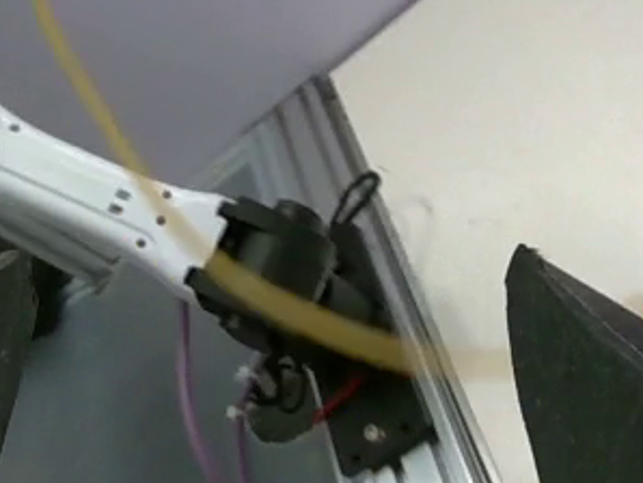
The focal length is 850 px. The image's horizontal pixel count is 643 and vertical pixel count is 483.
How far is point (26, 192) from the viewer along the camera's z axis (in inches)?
19.99

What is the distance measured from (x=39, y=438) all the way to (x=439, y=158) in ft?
1.51

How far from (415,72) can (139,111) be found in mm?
264

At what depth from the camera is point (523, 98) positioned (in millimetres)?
632

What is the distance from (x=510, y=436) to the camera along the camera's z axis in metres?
0.51

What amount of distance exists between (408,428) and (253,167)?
13.37 inches

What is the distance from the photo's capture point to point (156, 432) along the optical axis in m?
0.71

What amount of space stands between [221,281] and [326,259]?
72 mm

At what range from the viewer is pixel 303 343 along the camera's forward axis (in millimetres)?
569

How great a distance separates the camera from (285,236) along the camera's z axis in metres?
0.52

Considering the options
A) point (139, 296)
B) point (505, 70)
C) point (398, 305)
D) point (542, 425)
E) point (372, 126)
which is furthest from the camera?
point (139, 296)

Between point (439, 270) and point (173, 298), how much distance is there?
0.927 feet

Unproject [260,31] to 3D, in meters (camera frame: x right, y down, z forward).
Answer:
(-0.057, -0.193, 0.765)

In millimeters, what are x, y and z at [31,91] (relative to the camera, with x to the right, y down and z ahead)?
(-264, -136, 753)

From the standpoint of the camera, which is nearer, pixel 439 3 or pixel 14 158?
pixel 14 158

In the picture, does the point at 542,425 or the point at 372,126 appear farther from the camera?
the point at 372,126

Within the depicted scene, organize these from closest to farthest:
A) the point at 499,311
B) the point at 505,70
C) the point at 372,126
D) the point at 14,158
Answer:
the point at 14,158
the point at 499,311
the point at 505,70
the point at 372,126

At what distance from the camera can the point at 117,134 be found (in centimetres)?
80.6

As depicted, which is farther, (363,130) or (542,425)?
(363,130)

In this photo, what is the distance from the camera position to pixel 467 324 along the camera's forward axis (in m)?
0.57

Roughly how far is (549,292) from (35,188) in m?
0.44

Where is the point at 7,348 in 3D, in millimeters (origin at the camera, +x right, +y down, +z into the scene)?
(-50, 17, 136)

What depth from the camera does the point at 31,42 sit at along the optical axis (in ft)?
2.35
